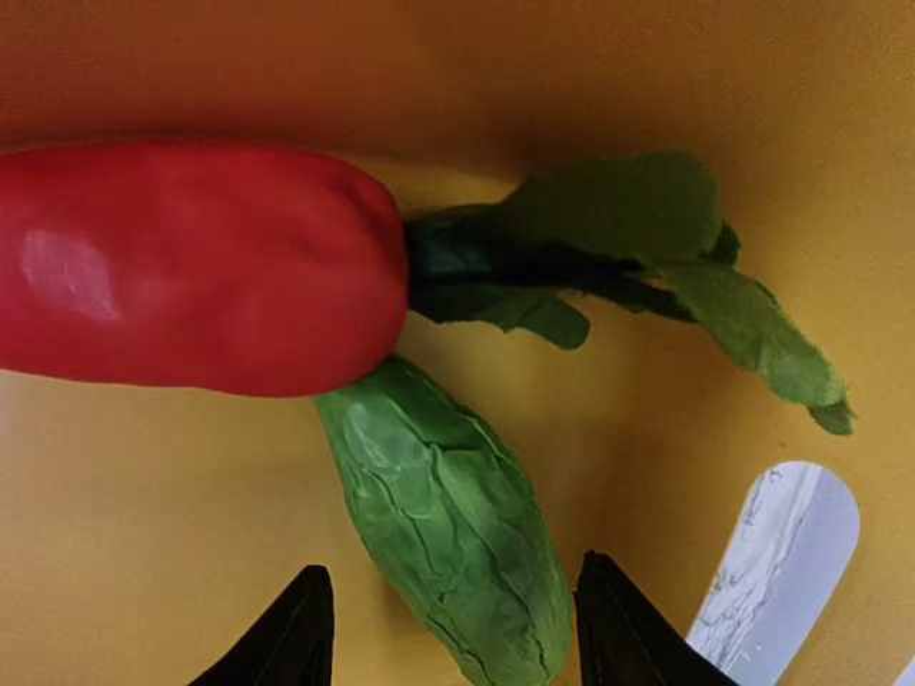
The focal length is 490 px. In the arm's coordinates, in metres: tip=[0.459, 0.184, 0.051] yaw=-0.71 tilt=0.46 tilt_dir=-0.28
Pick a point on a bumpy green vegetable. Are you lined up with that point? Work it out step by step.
Bumpy green vegetable: pixel (443, 506)
Where the gripper would land: (451, 588)
Gap right in the picture ≈ 0.000 m
Gap up in the picture ≈ 0.018 m
Picture right, in the arm's axes = (cos(yaw), sin(yaw)) = (cos(-0.71), sin(-0.71)) = (0.758, -0.652)
Picture up, in the arm's axes = (-sin(yaw), cos(yaw)) = (0.652, 0.758)
Move = gap right · picture right + gap up · picture up = 0.000 · (0.758, -0.652) + 0.018 · (0.652, 0.758) = (0.012, 0.014) m
Goal = tip + move = (0.459, 0.184) + (0.012, 0.014) = (0.471, 0.198) m
Length of the move = √(0.012² + 0.014²) = 0.018 m
Lined up (within 0.02 m)? 0.018 < 0.02, so yes
